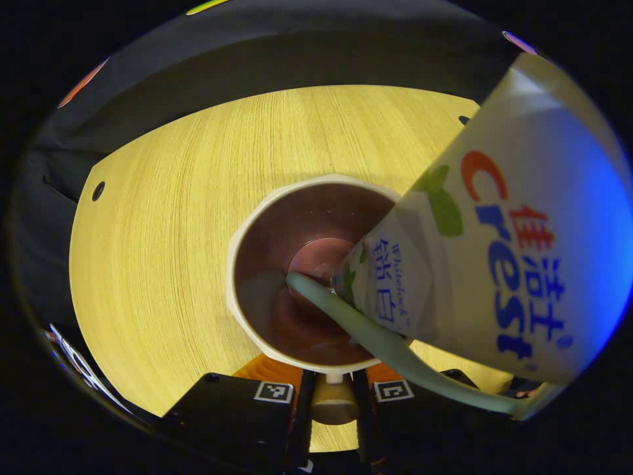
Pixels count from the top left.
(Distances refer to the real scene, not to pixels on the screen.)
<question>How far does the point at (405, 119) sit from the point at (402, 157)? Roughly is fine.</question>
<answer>11 centimetres</answer>
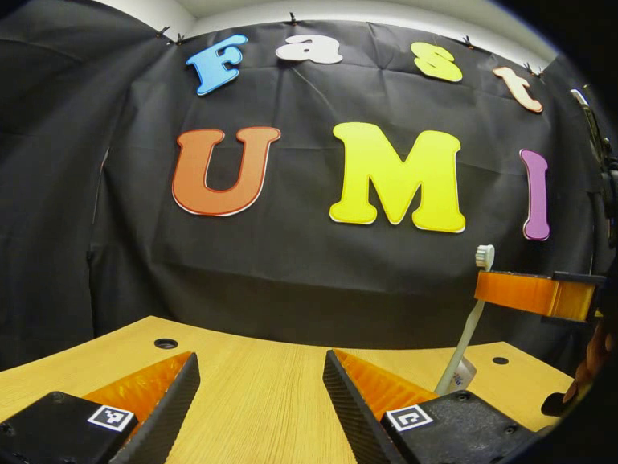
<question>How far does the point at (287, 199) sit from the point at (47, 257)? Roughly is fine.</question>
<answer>63 centimetres</answer>
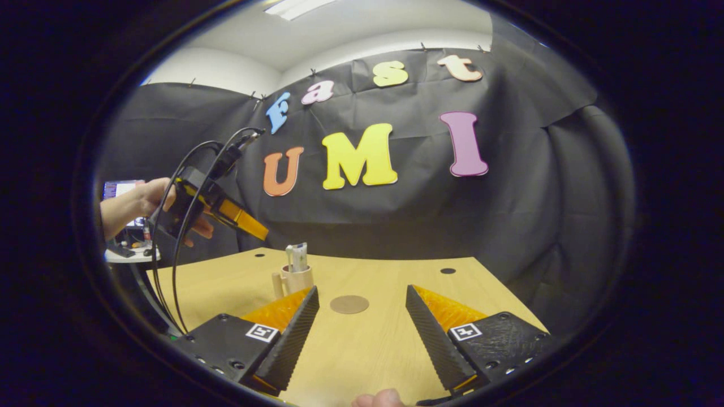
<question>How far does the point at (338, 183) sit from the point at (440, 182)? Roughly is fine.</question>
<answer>43 centimetres</answer>
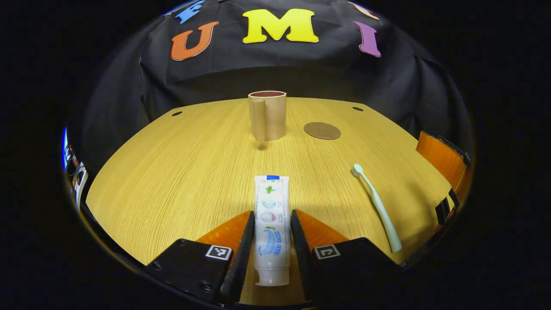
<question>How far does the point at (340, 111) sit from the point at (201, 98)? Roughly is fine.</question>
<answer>63 centimetres</answer>
